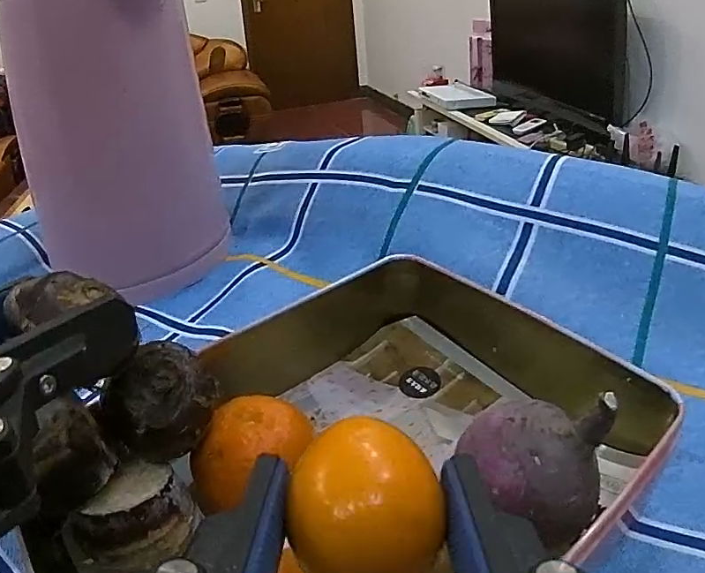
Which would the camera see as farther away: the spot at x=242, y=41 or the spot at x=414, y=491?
spot at x=242, y=41
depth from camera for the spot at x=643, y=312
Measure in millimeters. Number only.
252
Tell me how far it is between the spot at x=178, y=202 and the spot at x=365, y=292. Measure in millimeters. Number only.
154
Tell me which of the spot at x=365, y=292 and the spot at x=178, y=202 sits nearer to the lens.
spot at x=365, y=292
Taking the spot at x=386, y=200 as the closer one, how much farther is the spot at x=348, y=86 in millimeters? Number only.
3992
